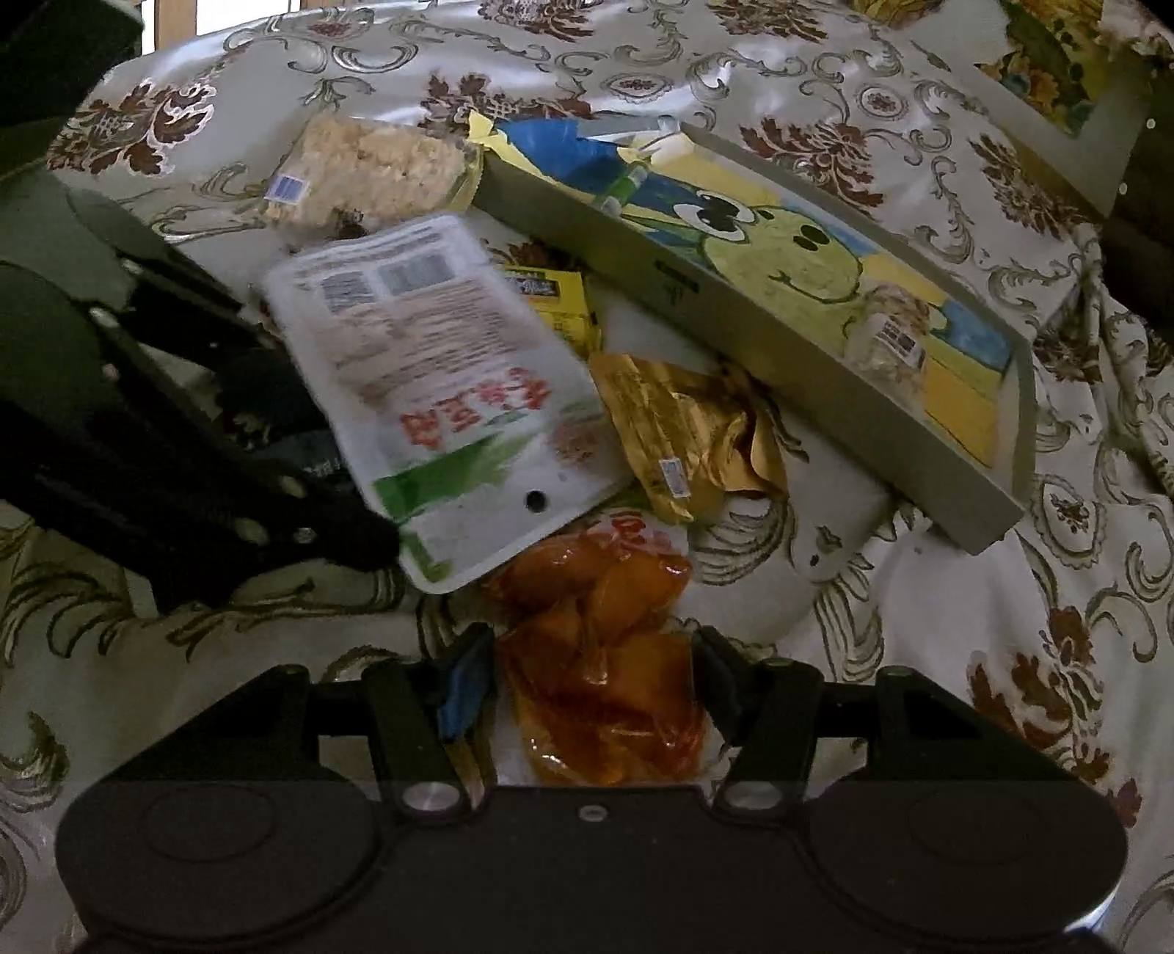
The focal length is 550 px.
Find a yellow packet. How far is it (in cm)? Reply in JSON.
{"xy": [687, 432], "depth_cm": 19.6}
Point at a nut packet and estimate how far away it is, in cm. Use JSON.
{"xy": [352, 177], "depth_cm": 22.6}
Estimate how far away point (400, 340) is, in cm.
18.5
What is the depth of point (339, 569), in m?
0.16
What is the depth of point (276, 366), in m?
0.17
